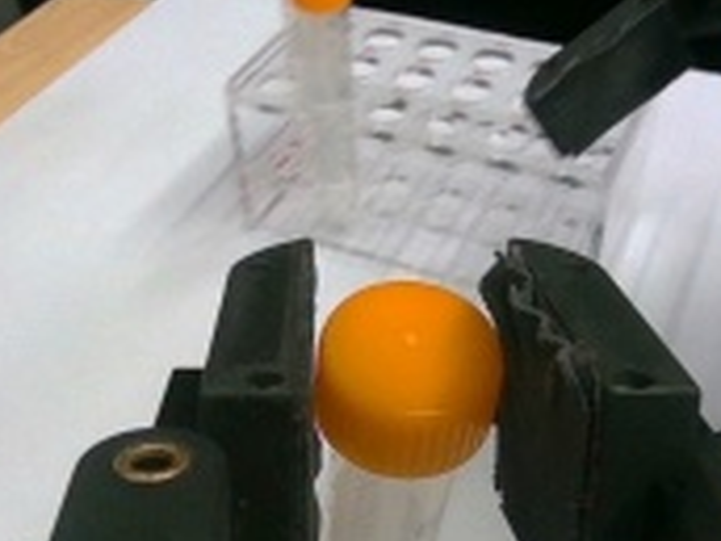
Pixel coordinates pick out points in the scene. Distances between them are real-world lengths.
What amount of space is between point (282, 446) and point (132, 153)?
39.9cm

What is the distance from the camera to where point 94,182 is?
1.427ft

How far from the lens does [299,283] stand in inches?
3.78

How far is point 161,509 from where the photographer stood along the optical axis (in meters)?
0.065

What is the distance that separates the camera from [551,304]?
8.8 centimetres

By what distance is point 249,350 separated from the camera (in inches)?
3.23

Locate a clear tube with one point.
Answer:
[404, 379]

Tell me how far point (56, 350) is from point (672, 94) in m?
0.325

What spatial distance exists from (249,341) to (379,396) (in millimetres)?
13

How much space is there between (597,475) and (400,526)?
0.108ft

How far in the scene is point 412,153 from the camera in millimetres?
347

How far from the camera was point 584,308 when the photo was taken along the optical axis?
87 mm

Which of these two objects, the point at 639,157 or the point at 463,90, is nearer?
the point at 463,90

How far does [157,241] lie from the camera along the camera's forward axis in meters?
0.403

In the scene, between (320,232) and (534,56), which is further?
(320,232)

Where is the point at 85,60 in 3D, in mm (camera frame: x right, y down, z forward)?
(-159, -120, 520)

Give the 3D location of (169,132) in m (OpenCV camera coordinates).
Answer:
(-0.098, -0.071, 0.464)

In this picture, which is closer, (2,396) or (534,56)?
(2,396)
